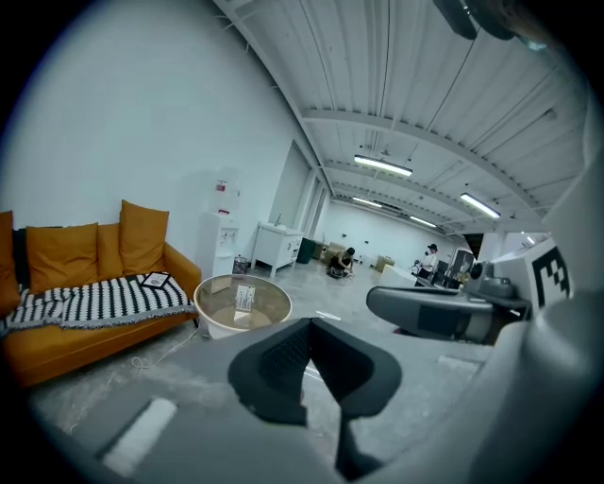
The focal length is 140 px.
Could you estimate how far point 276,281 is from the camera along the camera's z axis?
2.13 metres

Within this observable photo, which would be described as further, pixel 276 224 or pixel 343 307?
pixel 276 224

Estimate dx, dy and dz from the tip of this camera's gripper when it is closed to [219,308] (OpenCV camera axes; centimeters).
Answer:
(-63.0, 41.2, 78.6)

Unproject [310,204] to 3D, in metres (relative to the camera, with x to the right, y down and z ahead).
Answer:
(0.197, -1.298, 4.509)

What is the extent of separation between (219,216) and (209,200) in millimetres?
297

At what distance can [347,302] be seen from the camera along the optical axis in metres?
2.11

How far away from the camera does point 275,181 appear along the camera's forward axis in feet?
7.32

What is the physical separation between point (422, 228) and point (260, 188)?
5.46m

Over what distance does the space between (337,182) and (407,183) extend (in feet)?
7.93

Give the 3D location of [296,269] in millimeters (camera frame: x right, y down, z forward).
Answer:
(-166, 518, 2890)

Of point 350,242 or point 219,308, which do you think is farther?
point 350,242

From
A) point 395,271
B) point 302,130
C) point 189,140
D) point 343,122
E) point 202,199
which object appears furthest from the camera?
point 395,271

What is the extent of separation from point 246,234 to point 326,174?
327.5 cm

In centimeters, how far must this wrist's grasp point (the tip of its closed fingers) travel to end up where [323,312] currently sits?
176.4

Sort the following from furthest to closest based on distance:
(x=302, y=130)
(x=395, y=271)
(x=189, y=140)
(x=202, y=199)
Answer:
(x=395, y=271) → (x=302, y=130) → (x=202, y=199) → (x=189, y=140)

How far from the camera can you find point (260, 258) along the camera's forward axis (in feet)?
7.42

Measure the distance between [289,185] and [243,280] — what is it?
2.43m

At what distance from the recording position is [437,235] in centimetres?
414.7

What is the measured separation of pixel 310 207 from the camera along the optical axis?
451.9cm

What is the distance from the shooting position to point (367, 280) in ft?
11.72

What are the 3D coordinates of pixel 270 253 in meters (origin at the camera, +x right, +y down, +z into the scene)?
(-0.542, 0.144, 2.197)

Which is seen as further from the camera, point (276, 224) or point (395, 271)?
point (395, 271)

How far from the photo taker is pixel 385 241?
15.436ft

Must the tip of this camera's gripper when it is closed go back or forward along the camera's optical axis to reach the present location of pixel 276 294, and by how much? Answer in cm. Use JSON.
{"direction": "forward", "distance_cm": 91.5}

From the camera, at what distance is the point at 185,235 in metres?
1.14

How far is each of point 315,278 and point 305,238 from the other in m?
0.90

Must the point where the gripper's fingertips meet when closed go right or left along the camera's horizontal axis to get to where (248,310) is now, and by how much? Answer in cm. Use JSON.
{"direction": "left", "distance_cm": 30.4}
